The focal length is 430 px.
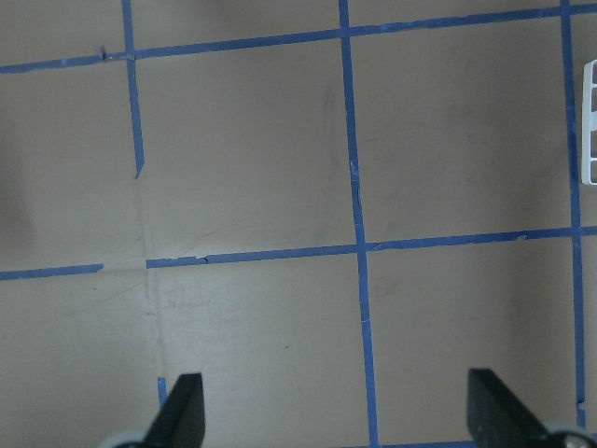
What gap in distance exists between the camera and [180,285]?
50.6 centimetres

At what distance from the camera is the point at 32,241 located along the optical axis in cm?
51.1

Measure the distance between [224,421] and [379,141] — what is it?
14.69 inches

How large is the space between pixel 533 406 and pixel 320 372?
246 millimetres

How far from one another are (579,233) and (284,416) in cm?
39.3

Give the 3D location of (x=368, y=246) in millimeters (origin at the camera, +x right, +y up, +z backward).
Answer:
(77, -26, -491)

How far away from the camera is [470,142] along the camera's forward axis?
1.563 ft

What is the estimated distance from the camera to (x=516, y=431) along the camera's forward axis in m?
0.111

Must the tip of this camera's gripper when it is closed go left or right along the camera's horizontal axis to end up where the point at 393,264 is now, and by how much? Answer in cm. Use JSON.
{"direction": "right", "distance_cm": 9.3}

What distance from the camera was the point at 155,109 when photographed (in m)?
0.492

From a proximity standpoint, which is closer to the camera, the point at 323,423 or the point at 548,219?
the point at 548,219

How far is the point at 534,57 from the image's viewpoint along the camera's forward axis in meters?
0.466

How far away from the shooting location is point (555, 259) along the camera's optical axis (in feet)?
1.578

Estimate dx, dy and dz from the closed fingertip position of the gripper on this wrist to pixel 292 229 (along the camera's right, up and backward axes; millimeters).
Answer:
(-21, 52, -334)

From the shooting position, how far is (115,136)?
49.7 centimetres

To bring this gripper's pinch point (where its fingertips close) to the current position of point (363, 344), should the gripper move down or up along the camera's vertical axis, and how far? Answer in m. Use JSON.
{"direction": "down", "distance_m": 0.081}

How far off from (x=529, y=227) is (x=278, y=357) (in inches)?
12.54

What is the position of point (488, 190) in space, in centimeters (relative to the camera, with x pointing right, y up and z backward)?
(20.7, 3.7, -47.9)

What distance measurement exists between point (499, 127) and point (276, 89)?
0.248 m

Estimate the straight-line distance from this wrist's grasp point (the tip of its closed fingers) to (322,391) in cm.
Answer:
37.3

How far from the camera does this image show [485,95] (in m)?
0.472

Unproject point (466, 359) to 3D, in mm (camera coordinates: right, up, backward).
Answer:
(190, -155, -495)

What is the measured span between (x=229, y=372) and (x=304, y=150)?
0.895ft
